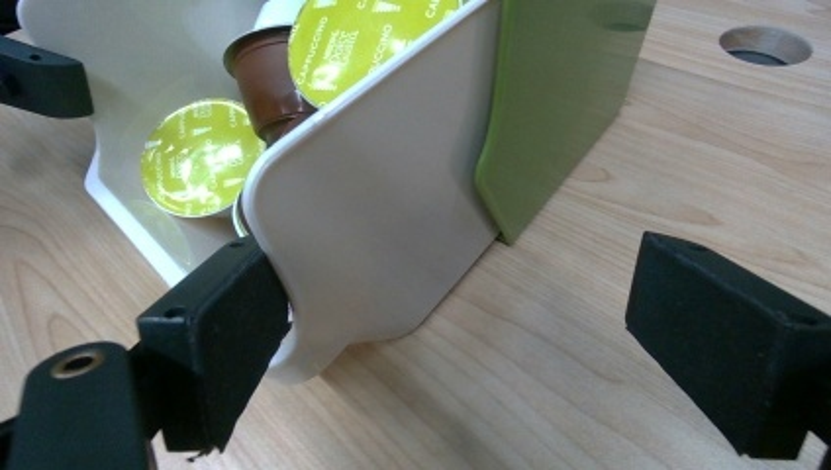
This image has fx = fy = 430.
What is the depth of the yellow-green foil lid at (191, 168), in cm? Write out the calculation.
Physical size ≈ 4.9 cm
Edge pixels: (168, 210), (230, 101)
Size in the image = √((230 - 168)² + (210 - 101)²) = 125 px
Depth = focal length · physical size / size in the image = 430 · 4.9 / 125 = 16.9 cm
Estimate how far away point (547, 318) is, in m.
0.169
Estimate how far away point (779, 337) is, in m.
0.060
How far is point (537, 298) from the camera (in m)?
0.175
